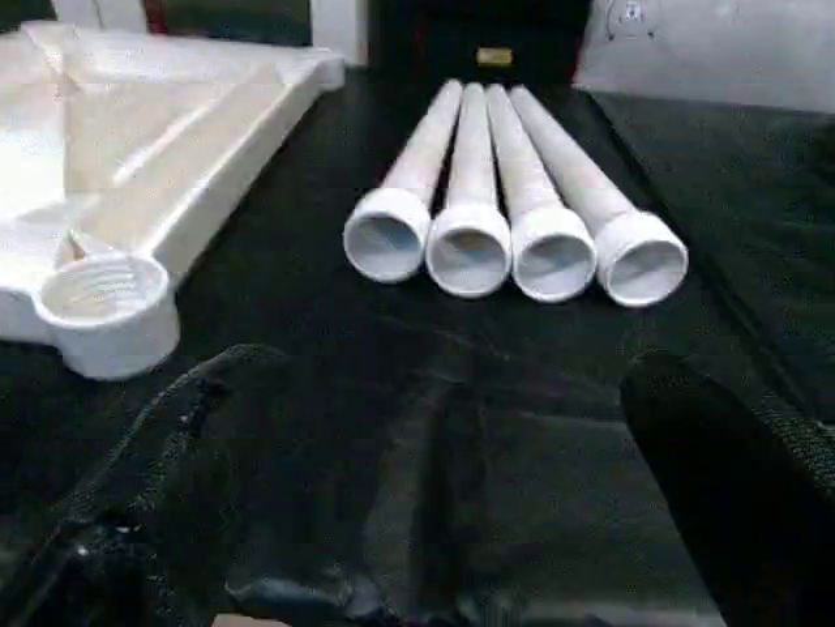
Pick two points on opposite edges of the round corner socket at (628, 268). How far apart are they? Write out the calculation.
True size ≈ 5.2 cm
Endpoints: (606, 289), (670, 230)
Apparent size = √((670 − 606)² + (289 − 230)²) = 87 px
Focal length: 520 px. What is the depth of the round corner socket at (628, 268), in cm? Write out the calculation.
Depth = focal length × true size ÷ apparent size = 520 × 5.2 ÷ 87 = 31.1 cm
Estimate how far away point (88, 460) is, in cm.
20.8
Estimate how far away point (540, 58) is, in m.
0.785
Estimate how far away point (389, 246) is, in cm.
33.3
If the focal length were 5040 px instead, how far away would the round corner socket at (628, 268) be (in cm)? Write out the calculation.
Depth = focal length × true size ÷ apparent size = 5040 × 5.2 ÷ 87 = 301.2 cm
